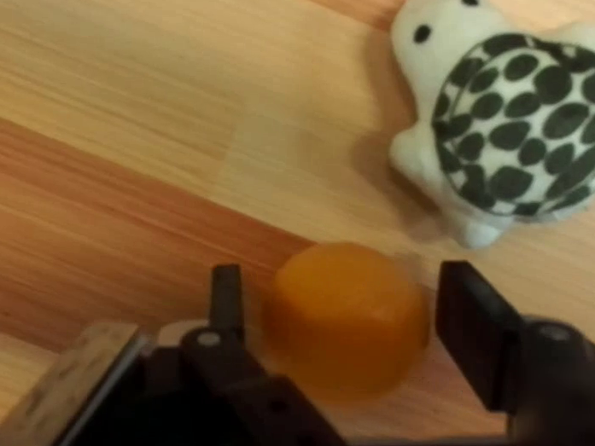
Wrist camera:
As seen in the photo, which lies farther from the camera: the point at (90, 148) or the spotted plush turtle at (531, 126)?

The point at (90, 148)

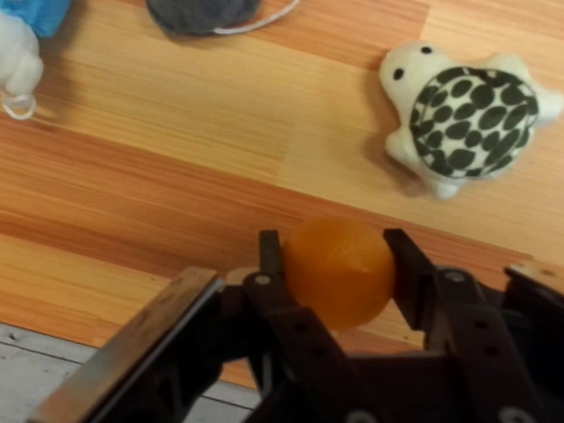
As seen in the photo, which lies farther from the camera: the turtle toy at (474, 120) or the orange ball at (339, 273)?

The turtle toy

